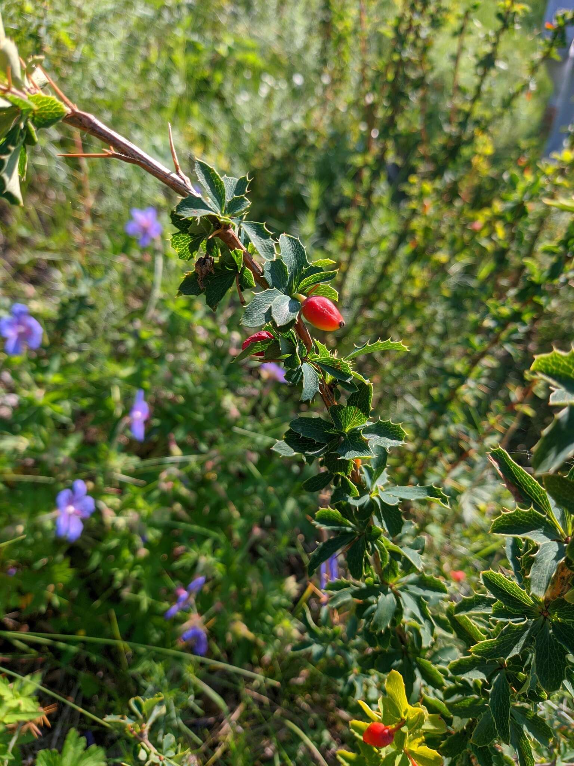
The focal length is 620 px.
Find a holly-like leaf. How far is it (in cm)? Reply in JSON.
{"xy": [525, 525], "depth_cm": 17.6}
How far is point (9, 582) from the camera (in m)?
0.37
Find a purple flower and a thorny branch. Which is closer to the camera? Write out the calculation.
Purple flower: at (73, 510), depth ≈ 37.4 cm
Thorny branch: at (180, 187), depth ≈ 18.0 cm
Depths: 18.0 < 37.4
Answer: thorny branch
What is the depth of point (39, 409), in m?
0.40
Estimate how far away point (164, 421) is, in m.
0.44
